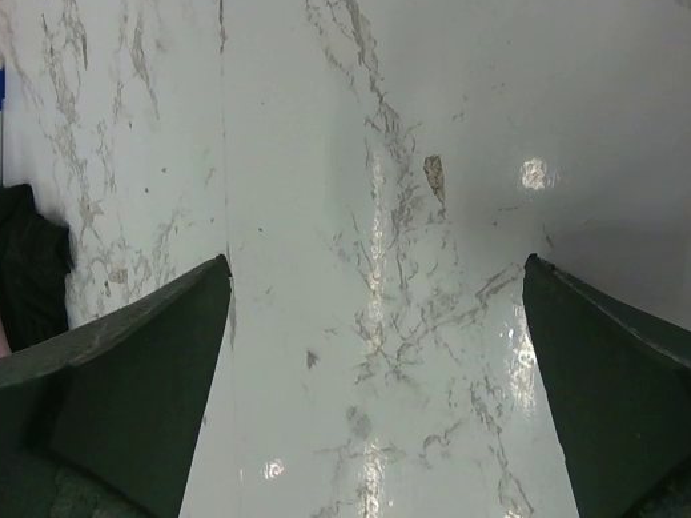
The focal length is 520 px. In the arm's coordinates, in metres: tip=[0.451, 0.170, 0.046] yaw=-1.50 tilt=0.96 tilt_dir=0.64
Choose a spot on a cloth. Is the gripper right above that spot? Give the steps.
Cloth: at (25, 252)
Where the gripper would land: (433, 253)
Offset right in the picture ~ -0.304 m
Offset up in the picture ~ -0.033 m
Picture right, in the arm's axes = (cos(yaw), sin(yaw)) = (cos(-1.50), sin(-1.50)) = (0.071, -0.997)
Picture up, in the arm's axes = (-sin(yaw), cos(yaw)) = (0.997, 0.071)
Move = offset right * picture right + offset up * picture up = -0.304 * (0.071, -0.997) + (-0.033) * (0.997, 0.071) = (-0.054, 0.301) m
New position = tip + move = (0.451, 0.170) + (-0.054, 0.301) = (0.397, 0.471) m
Distance to move = sqrt((-0.054)**2 + 0.301**2) = 0.306 m
Lined up (within 0.02 m)? 0.306 >= 0.02, so no
